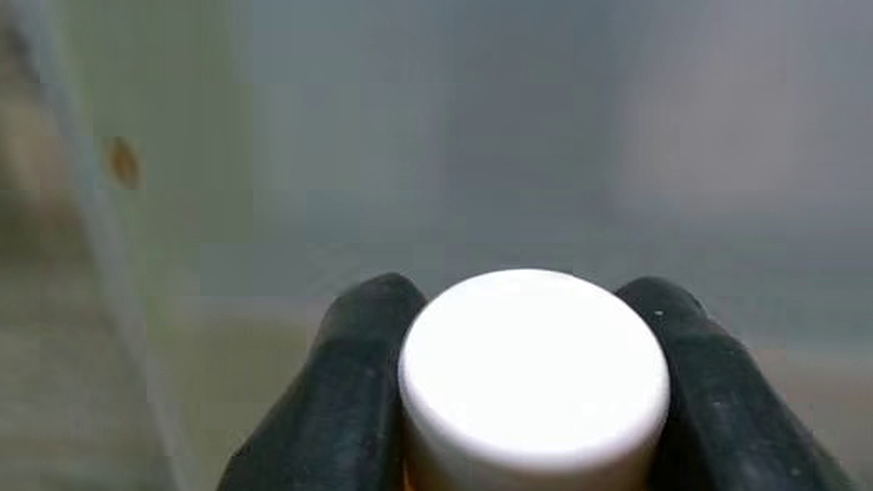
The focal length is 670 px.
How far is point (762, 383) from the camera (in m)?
0.068
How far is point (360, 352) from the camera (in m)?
0.071
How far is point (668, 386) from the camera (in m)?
0.069
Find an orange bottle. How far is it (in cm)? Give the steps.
Location: (535, 385)
Endpoints: (409, 469), (645, 469)
Size in pixels = 645 - 409 = 236 px
True size ~ 2.4 cm
Distance = focal length * true size / size in pixels = 670 * 2.4 / 236 = 6.8 cm
